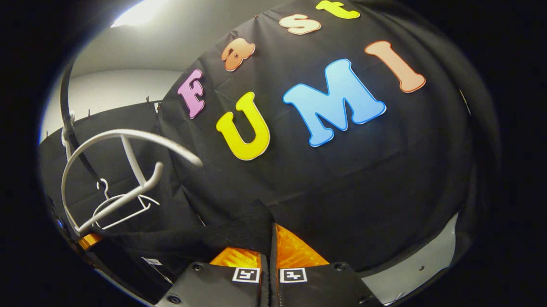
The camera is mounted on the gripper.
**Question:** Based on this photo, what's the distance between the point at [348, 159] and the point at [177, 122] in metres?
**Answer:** approximately 1.031 meters

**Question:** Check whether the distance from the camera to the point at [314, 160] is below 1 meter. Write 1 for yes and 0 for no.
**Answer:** 1

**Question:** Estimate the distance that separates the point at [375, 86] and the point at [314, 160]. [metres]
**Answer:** approximately 0.408 meters

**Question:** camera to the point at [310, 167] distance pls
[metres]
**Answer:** approximately 0.580 meters

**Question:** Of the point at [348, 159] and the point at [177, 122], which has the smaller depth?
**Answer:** the point at [348, 159]

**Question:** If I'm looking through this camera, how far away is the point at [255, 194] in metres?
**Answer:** approximately 0.688 meters

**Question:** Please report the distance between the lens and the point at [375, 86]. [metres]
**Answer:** approximately 0.432 meters

